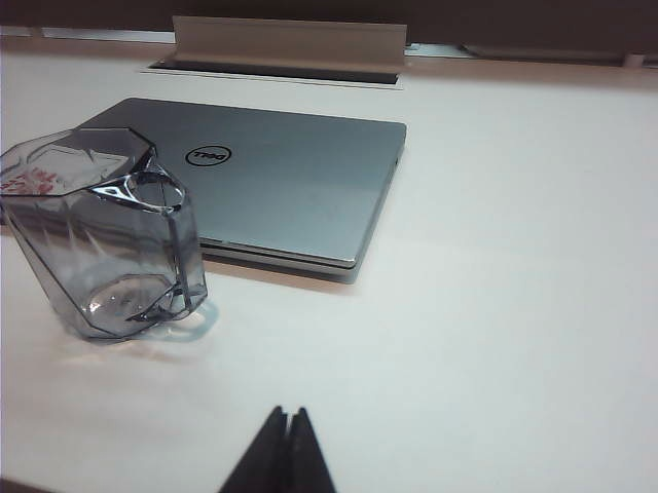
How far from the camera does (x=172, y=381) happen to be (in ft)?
0.817

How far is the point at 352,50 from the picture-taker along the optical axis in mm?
689

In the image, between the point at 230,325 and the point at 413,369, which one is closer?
the point at 413,369

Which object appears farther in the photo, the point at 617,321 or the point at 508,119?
the point at 508,119

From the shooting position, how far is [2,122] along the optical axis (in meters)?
0.540

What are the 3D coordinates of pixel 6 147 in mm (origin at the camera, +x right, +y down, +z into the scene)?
(-340, -101, 485)

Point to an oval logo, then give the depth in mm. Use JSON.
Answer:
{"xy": [208, 156], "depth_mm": 415}

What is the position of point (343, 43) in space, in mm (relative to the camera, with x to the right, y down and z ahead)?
(13, -295, 686)

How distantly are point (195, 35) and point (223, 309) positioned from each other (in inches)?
23.39

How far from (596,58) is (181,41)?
622 mm

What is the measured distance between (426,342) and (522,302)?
72 millimetres

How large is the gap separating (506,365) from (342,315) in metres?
0.096

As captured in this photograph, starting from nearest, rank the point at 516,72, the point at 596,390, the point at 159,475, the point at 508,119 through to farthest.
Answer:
the point at 159,475, the point at 596,390, the point at 508,119, the point at 516,72

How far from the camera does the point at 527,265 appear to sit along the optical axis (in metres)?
0.321

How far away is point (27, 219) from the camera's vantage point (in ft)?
0.699

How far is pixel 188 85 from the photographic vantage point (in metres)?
0.634

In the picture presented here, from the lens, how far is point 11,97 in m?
0.610

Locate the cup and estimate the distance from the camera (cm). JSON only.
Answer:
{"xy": [98, 241], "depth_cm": 22.7}

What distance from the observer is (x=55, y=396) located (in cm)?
24.2
